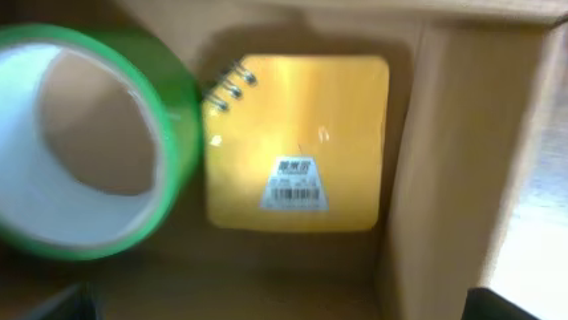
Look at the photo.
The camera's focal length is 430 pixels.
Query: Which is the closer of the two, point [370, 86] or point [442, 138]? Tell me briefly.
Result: Going with point [442, 138].
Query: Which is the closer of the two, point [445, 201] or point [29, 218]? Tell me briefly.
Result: Going with point [445, 201].
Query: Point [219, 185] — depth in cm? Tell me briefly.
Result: Looks like 19.8 centimetres.
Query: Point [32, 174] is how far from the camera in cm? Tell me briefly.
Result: Approximately 19.7 centimetres.
